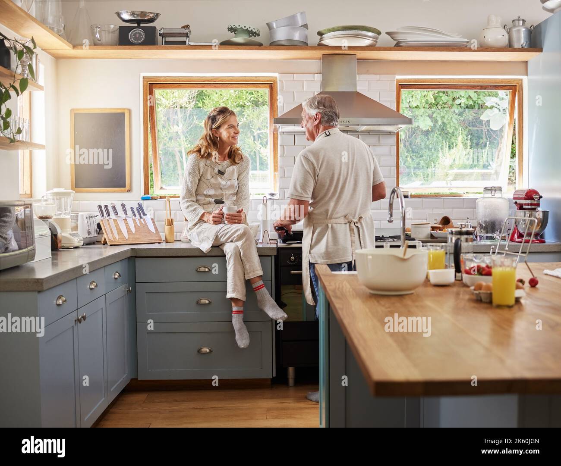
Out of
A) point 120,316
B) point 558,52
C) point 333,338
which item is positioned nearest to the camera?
point 333,338

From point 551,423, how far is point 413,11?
144 inches

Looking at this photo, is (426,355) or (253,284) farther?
(253,284)

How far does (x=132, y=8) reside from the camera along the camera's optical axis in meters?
4.10

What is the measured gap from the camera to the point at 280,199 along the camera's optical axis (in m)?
4.15

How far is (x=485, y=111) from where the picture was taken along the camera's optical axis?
4.35 m

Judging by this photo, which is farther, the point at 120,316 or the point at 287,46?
the point at 287,46

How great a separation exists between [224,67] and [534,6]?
2.45m

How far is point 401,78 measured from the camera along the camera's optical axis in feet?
13.9

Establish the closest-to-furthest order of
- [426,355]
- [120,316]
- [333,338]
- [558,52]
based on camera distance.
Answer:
[426,355], [333,338], [120,316], [558,52]

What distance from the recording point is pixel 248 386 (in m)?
3.51

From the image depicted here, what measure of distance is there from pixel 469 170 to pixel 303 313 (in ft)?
6.31

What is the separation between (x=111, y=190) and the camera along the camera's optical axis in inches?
161

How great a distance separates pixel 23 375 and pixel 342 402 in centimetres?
123

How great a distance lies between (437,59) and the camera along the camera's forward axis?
4.14 m

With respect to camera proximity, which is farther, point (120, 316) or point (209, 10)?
point (209, 10)

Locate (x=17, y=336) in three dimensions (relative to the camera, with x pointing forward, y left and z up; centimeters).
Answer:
(207, 101, -40)

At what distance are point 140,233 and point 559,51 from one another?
3161 millimetres

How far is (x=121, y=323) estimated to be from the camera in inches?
126

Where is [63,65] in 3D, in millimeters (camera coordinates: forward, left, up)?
(4047, 1620, 1251)

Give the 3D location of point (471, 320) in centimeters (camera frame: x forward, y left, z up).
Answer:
(130, -46, -21)

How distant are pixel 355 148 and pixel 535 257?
1680 millimetres

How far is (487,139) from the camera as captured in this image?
172 inches
